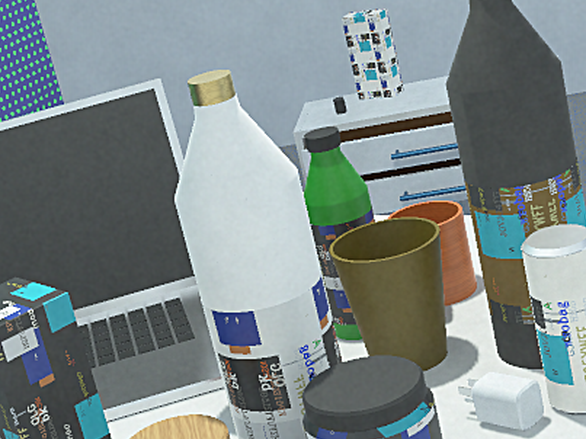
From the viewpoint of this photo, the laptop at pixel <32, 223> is 57.1 inches away.
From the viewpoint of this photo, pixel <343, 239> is 47.9 inches away.
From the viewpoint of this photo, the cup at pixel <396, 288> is 45.5 inches away.
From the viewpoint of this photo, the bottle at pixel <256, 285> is 38.6 inches away.
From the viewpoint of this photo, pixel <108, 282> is 57.2 inches away.
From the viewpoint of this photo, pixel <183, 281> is 57.5 inches away.
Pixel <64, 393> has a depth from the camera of 40.4 inches.
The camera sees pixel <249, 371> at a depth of 39.6 inches.
